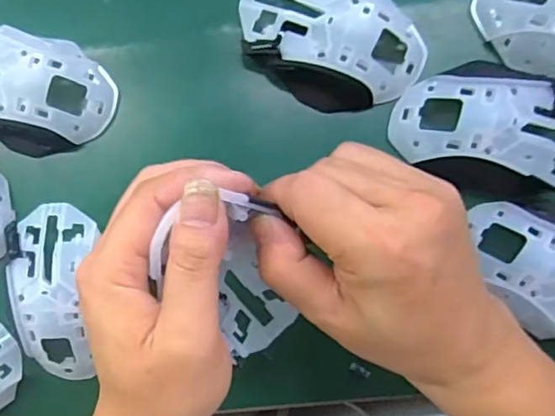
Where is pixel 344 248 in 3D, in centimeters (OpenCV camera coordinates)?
(2.7, 1.7, 23.7)

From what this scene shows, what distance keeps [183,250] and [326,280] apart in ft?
0.24

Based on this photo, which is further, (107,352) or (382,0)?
(382,0)

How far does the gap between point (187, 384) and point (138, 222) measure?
0.07 meters

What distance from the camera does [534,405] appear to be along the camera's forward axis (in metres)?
0.27

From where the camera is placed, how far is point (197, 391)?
22.3cm

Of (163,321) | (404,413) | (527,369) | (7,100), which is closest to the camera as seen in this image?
(163,321)

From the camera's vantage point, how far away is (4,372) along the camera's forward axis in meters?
0.35

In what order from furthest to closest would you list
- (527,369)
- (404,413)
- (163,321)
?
1. (404,413)
2. (527,369)
3. (163,321)

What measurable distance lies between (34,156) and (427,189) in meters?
0.26

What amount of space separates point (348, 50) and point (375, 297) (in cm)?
17.2

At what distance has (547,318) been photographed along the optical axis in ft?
1.16

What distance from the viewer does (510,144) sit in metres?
0.35

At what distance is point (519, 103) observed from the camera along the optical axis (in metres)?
0.35

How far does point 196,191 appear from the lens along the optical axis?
8.90 inches

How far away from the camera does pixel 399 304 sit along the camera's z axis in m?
0.24

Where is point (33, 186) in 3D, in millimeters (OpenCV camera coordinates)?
(-167, -15, 376)

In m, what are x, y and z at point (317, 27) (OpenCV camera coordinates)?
(0.022, -0.105, 0.353)

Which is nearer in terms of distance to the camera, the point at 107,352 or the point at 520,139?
the point at 107,352

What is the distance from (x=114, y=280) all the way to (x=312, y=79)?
0.21m

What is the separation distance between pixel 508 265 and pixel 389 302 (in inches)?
5.59

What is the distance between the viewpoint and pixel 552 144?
35.6 cm

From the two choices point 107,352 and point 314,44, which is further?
point 314,44
